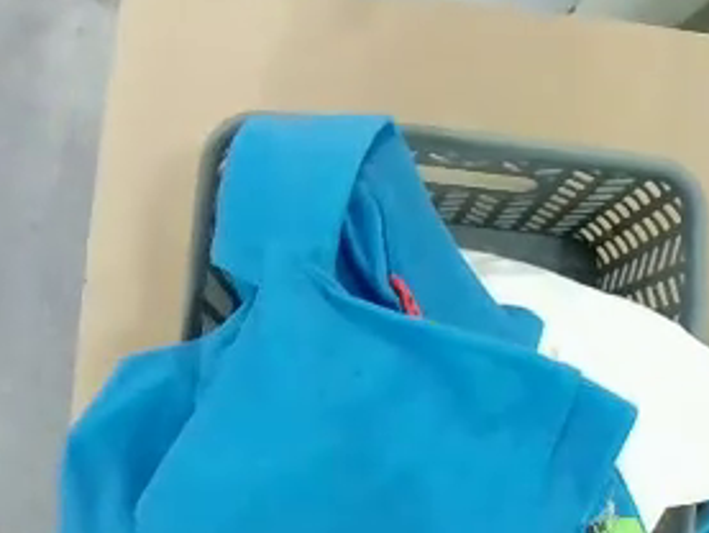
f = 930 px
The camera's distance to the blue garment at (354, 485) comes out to 261 millimeters.
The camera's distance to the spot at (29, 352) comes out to 1347 millimeters.
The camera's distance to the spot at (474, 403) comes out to 272 millimeters.
